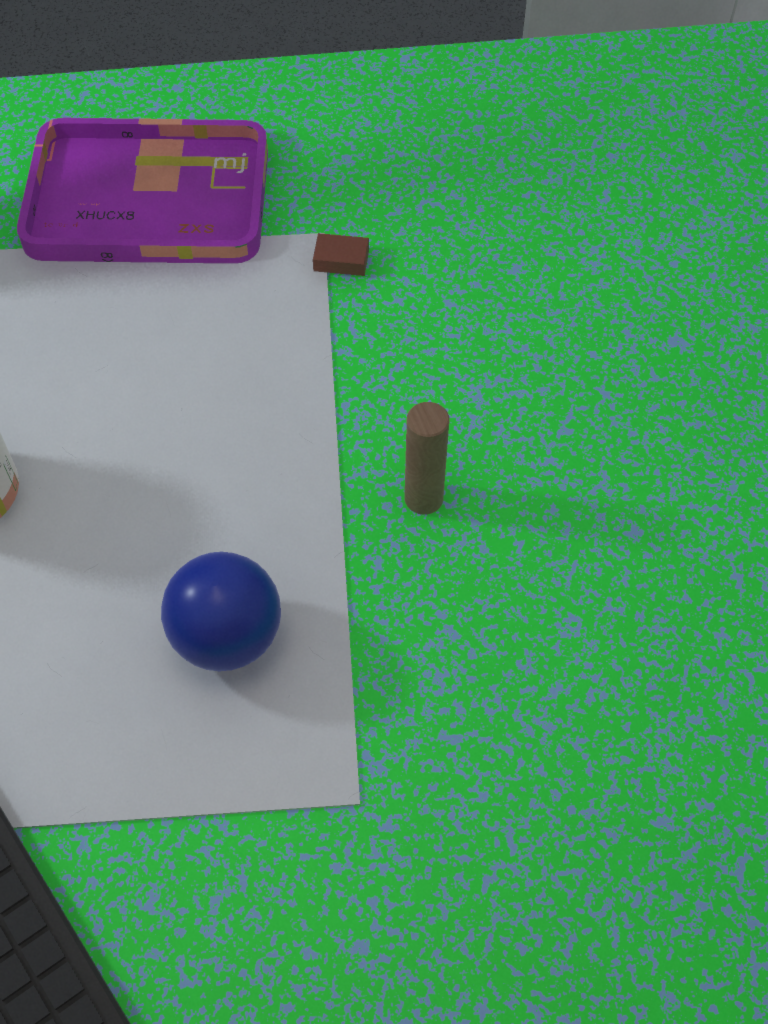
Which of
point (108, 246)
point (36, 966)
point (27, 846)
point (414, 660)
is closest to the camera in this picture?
point (36, 966)

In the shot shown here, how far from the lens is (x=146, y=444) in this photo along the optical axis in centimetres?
81.8

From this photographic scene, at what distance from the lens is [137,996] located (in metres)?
0.65

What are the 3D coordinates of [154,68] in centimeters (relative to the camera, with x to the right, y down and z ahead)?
(-17.9, -34.6, 100.3)

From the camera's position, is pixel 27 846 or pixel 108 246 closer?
pixel 27 846

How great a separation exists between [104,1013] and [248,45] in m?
1.76

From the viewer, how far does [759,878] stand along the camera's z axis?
2.224 ft

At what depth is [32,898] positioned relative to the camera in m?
0.66

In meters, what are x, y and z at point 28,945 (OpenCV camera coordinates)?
(-0.177, 0.216, 0.641)

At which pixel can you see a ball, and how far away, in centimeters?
[221, 611], 68.6 centimeters

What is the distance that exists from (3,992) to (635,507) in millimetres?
449

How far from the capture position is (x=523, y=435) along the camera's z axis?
2.704 feet

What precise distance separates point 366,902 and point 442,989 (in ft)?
0.19

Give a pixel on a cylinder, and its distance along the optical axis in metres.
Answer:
[426,457], 0.738 metres

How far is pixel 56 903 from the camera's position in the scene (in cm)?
65.6

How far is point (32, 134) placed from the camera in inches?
38.00

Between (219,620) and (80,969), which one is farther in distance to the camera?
(219,620)

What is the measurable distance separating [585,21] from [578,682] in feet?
4.58

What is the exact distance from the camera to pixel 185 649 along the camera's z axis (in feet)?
2.29
